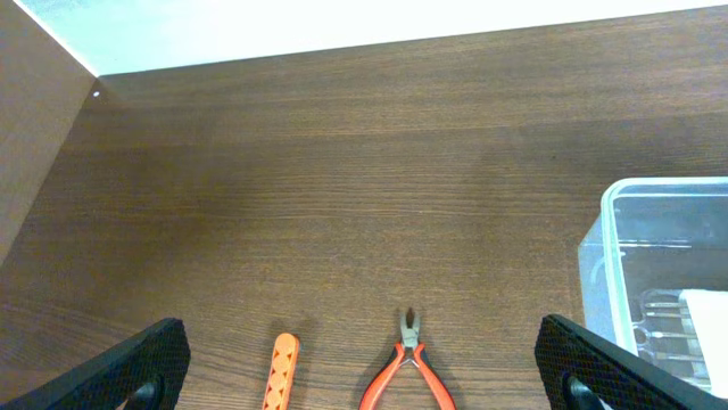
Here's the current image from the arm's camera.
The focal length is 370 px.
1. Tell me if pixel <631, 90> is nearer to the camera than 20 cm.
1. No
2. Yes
1
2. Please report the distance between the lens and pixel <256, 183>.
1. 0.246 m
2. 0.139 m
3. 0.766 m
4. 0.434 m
4
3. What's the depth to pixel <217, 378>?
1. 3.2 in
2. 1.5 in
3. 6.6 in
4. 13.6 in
4
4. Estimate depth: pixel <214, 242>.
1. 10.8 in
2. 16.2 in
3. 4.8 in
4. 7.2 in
2
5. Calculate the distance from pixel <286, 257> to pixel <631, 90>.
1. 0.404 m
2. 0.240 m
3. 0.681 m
1
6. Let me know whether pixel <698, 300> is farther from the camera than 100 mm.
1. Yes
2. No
1
